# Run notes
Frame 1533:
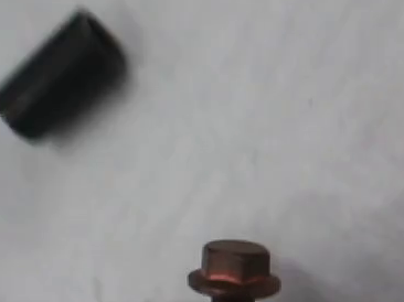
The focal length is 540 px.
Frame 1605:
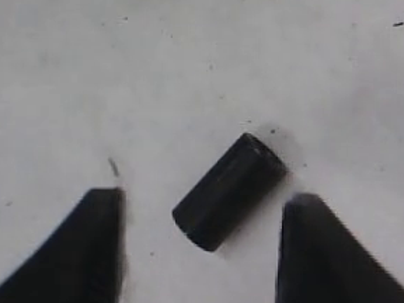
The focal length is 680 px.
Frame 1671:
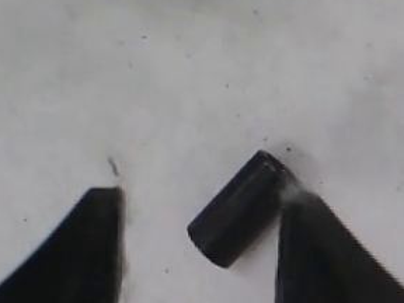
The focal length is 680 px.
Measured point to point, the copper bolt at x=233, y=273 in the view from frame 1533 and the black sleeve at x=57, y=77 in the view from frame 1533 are 7 cm apart.
